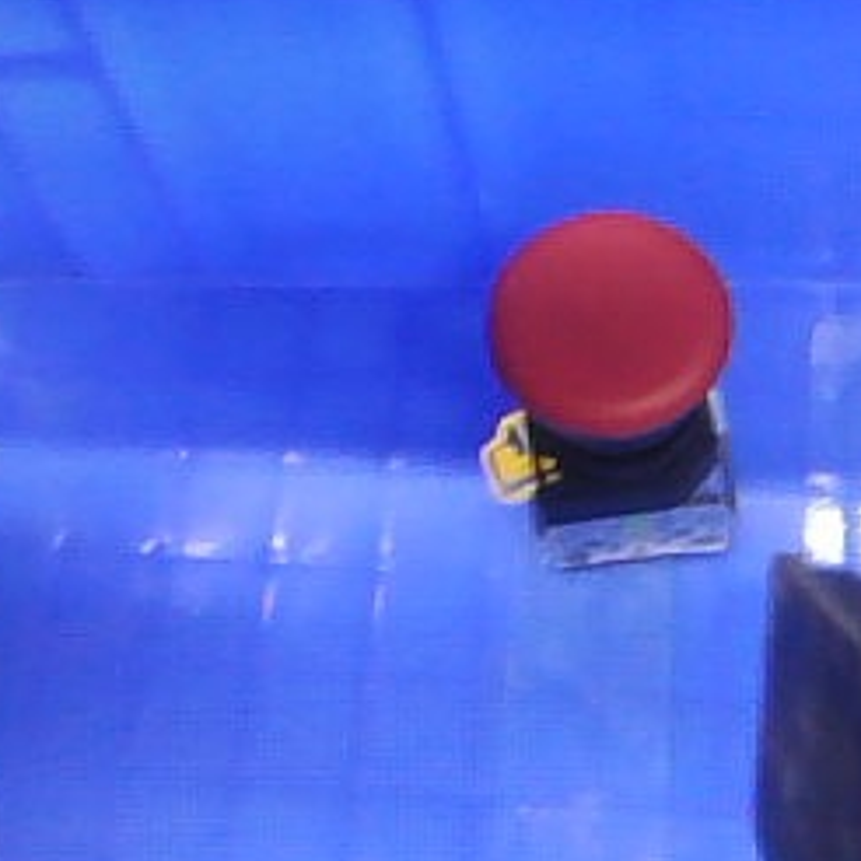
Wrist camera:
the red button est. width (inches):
1.4
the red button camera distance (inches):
10.3
